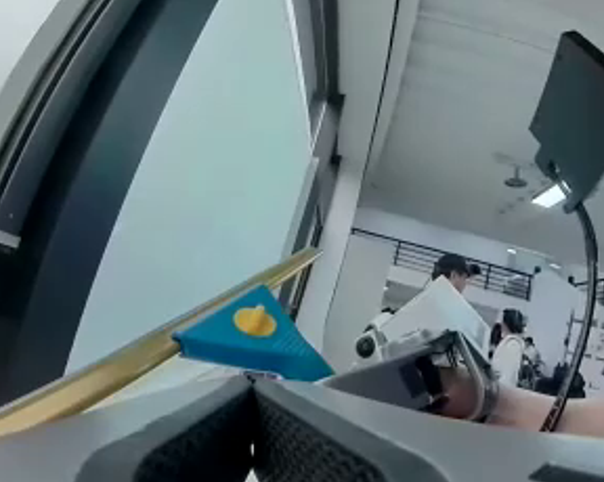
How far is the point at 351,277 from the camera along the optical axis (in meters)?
3.16

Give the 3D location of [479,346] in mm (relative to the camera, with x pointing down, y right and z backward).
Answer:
(76, 130, -217)

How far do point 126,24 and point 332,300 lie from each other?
2.97m

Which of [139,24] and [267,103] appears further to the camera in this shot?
[267,103]

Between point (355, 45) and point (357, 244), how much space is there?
1.95 meters

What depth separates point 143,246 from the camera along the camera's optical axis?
1.824 feet

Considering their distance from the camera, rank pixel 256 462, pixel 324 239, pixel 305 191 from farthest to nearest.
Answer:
pixel 324 239
pixel 305 191
pixel 256 462

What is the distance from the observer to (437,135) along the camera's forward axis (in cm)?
267.5

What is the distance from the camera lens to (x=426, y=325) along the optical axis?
24.1cm

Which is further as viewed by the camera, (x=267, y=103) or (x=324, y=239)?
(x=324, y=239)

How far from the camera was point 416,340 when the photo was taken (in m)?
0.23

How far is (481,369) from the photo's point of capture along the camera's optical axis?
20.3cm

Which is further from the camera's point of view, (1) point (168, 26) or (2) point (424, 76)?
(2) point (424, 76)

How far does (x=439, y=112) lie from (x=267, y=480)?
278.8 cm

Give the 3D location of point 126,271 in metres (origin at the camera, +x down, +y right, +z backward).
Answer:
(0.059, -0.318, -0.521)

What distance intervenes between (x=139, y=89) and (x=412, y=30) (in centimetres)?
179.3

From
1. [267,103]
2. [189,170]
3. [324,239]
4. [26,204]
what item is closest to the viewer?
[26,204]

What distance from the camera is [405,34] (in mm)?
1578

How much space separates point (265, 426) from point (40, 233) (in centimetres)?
26.4

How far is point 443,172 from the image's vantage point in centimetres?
325.2

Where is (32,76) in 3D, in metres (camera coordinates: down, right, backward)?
(-0.159, -0.251, -0.212)

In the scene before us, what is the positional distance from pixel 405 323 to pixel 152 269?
528 millimetres

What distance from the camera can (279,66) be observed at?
1102 mm
